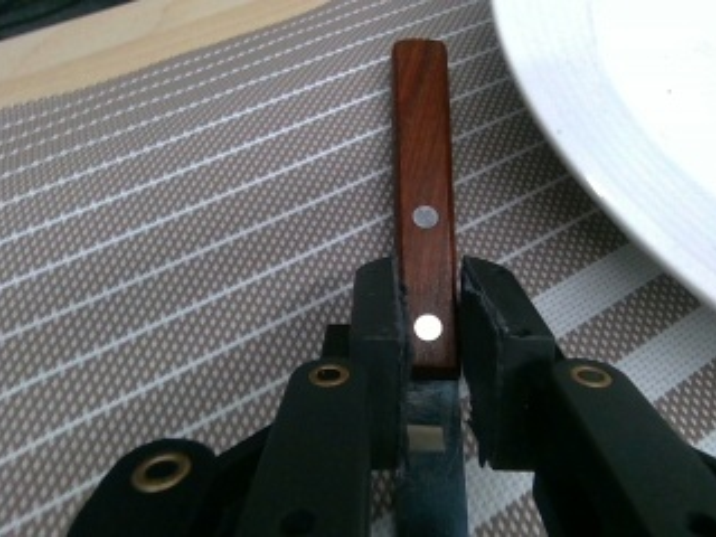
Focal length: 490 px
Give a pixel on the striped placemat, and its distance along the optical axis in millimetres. (159,224), 125 millimetres
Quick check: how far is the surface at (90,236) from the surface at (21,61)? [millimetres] 103
